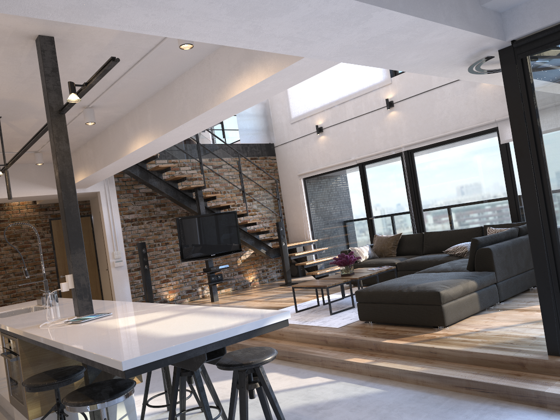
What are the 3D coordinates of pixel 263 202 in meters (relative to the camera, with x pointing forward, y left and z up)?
(9.08, 0.31, 0.29)

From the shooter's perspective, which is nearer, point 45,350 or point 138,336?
point 138,336

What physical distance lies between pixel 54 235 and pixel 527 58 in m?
8.62

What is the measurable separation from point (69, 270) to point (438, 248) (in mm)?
5385

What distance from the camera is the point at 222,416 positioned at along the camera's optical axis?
3276 mm

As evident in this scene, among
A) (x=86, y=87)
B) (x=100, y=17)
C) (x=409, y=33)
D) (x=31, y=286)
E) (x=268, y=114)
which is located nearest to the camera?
(x=100, y=17)

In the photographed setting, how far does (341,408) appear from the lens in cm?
336

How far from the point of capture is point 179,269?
8908mm

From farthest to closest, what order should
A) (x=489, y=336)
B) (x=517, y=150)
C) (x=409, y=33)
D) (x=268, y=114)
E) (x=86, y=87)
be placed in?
1. (x=268, y=114)
2. (x=489, y=336)
3. (x=517, y=150)
4. (x=86, y=87)
5. (x=409, y=33)

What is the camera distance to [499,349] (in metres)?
3.47

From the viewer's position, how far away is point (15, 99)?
4.55 m

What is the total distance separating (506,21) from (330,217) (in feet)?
22.2

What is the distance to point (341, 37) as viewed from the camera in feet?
8.45

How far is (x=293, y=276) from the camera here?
10332 millimetres

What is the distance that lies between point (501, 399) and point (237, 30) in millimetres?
2722

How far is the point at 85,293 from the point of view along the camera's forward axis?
334cm

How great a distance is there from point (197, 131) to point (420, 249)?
410cm

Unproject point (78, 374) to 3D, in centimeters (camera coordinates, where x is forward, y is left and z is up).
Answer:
(288, 120, -93)

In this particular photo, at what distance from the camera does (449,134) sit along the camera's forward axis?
7440 millimetres

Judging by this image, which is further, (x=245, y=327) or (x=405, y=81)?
(x=405, y=81)

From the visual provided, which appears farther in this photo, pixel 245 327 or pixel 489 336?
pixel 489 336

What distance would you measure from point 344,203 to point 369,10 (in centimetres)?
714

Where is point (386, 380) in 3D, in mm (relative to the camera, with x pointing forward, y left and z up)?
(3766, -826, -1269)
